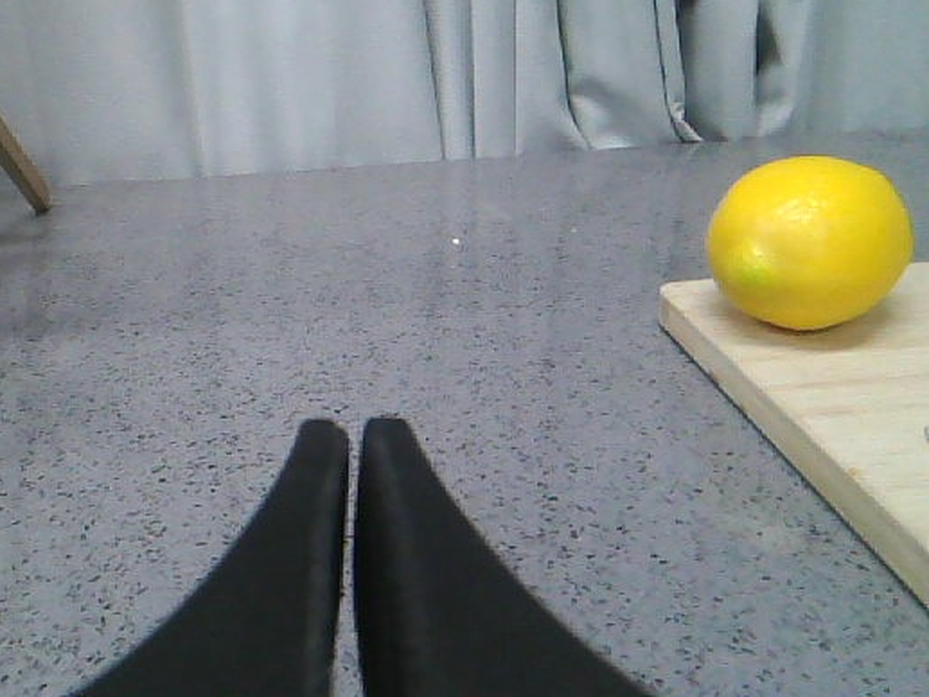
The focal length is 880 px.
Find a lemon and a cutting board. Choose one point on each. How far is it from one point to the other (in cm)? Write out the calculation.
Lemon: at (811, 234), depth ≈ 31.5 cm
Cutting board: at (840, 396), depth ≈ 29.8 cm
Offset across the image ≈ 5.4 cm
Depth offset = 31.5 - 29.8 = 1.7 cm
Total distance = √(offset across the image² + depth offset²) = √(5.4² + 1.7²) = 5.7 cm
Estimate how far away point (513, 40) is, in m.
0.677
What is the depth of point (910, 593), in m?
0.236
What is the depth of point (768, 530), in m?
0.264
